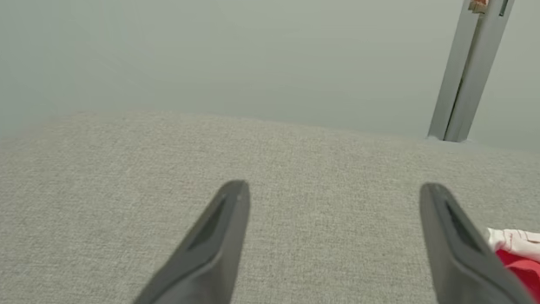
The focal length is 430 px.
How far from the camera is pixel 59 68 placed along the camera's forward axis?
2.657 feet

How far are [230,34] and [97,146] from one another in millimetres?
397

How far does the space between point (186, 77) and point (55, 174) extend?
17.67 inches

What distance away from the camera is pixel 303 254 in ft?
0.905

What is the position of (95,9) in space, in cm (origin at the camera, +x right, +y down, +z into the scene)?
(-28.7, -23.8, 75.0)

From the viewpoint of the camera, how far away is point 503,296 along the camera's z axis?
69 mm

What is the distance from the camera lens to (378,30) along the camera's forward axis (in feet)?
2.284

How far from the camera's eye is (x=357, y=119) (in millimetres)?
770

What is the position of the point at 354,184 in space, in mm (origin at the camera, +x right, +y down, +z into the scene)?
(72, 27, 352)

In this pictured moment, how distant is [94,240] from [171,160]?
107 millimetres

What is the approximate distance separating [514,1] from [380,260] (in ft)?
1.893

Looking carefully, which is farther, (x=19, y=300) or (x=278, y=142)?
(x=278, y=142)

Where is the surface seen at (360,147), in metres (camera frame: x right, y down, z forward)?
(0.092, -0.005, 0.421)

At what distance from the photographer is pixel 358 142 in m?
0.429

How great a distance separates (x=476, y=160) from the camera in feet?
1.352

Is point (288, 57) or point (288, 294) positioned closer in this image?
point (288, 294)

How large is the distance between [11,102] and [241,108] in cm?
44.0

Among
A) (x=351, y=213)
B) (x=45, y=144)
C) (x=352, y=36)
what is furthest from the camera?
(x=352, y=36)

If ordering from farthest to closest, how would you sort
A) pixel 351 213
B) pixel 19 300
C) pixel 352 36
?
pixel 352 36 → pixel 351 213 → pixel 19 300

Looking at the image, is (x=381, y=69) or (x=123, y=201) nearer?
(x=123, y=201)

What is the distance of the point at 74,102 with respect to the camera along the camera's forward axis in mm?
835

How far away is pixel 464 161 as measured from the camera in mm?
410

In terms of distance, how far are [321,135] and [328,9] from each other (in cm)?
33.4
